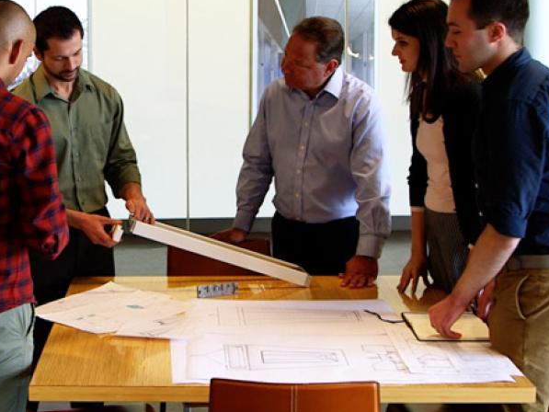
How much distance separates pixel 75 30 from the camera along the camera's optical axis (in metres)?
3.29

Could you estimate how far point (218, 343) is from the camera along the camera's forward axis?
247 centimetres

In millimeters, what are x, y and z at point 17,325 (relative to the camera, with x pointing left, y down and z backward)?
(624, 290, -2402)

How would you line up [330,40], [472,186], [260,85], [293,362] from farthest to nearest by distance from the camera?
1. [260,85]
2. [330,40]
3. [472,186]
4. [293,362]

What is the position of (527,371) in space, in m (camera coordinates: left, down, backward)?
(-0.61, 0.40, -2.42)

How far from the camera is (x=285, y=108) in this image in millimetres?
3702

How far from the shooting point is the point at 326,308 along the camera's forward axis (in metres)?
2.85

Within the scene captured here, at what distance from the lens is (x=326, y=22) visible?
3.51 metres

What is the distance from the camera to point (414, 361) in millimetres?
2356

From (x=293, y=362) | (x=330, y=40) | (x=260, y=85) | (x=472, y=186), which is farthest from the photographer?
(x=260, y=85)

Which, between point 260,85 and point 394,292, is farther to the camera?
point 260,85

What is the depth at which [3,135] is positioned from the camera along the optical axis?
224 cm

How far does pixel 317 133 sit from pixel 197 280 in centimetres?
74

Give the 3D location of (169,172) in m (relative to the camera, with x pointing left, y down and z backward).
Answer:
(0.68, -0.22, -6.44)

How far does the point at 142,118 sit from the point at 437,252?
3586 millimetres

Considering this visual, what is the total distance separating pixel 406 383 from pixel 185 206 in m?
4.38

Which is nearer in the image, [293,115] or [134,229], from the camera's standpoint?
[134,229]

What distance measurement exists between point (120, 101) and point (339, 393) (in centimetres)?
199

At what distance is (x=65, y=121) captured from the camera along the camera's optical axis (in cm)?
351

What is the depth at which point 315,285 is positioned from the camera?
319 centimetres

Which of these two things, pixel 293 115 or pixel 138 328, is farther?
pixel 293 115

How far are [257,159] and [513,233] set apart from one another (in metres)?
1.62

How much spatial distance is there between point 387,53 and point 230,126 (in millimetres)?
1153
